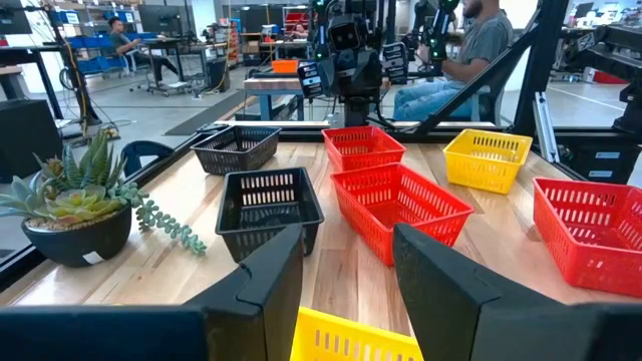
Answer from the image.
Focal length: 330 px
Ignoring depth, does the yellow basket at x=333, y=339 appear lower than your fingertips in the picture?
Yes
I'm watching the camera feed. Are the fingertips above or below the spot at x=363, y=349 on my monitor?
Above
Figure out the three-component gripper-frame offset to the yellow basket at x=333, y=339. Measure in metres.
Left 0.00 metres, down 0.12 metres, forward 0.08 metres
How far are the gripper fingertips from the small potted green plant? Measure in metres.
0.35 metres
